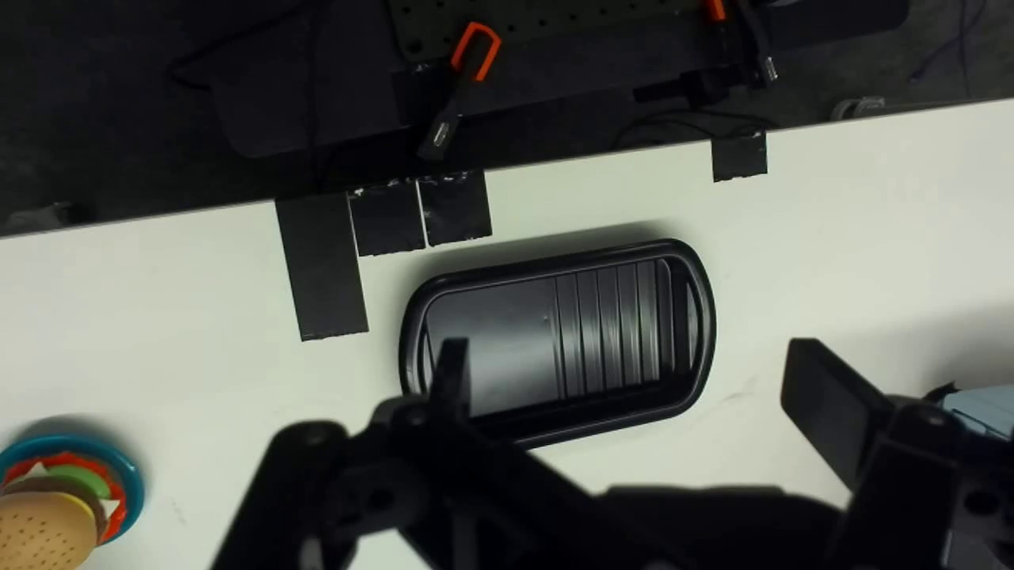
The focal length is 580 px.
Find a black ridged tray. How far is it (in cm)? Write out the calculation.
Location: (554, 348)
Edge pixels: (399, 375), (715, 324)
Size in pixels = √((715 − 399)² + (375 − 324)²) = 320 px
Actual size ≈ 26.3 cm
Depth = focal length × actual size ÷ size in pixels = 580 × 26.3 ÷ 320 = 47.7 cm
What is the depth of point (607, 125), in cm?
119.0
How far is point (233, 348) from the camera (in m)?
0.432
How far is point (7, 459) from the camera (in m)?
0.404
